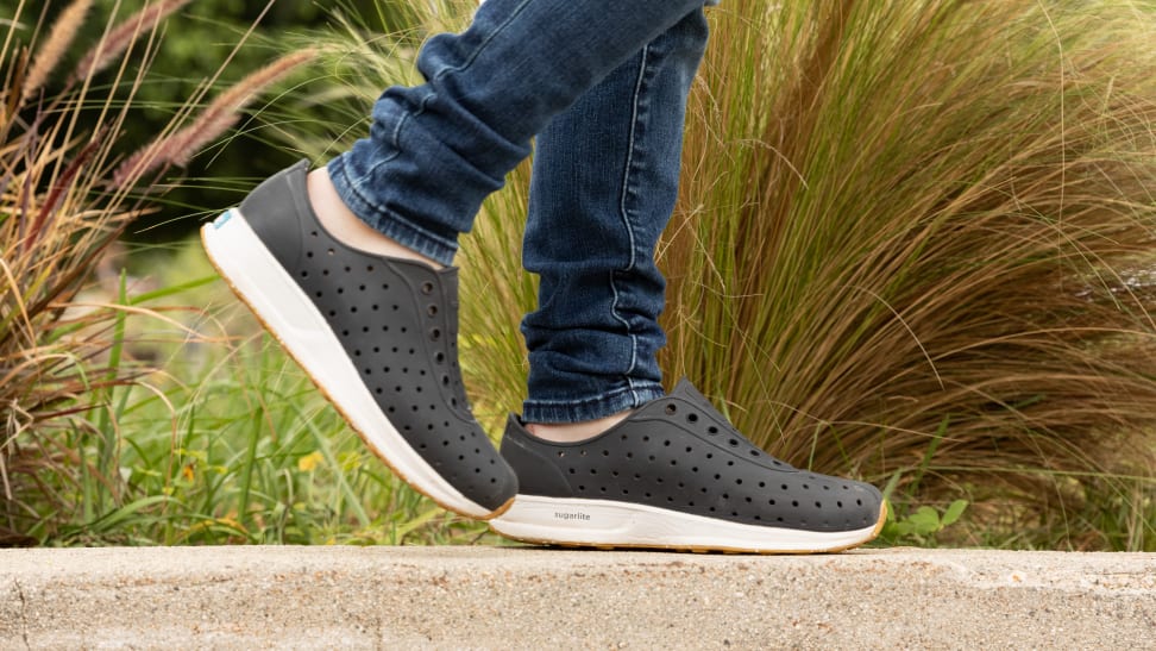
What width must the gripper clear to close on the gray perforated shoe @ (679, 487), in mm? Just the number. 116
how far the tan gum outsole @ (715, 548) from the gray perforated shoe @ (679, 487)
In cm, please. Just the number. 5.0
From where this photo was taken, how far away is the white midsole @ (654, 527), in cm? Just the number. 121.2
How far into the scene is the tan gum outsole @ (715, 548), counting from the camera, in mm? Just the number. 1205
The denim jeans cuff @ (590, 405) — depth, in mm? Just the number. 1214
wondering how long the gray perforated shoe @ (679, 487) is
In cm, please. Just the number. 26.3
